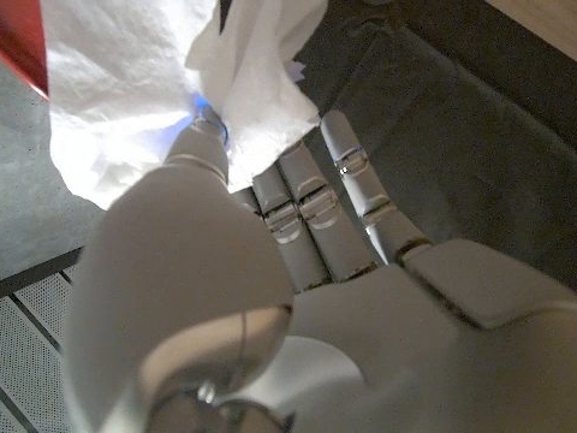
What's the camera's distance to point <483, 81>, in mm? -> 403 millimeters or so.
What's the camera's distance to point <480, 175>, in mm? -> 429 millimeters or so.
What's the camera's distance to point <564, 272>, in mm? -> 420 millimeters or so.
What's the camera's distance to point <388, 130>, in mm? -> 459 millimeters or so.
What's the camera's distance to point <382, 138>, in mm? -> 465 millimeters or so.
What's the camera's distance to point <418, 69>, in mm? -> 425 millimeters or so.
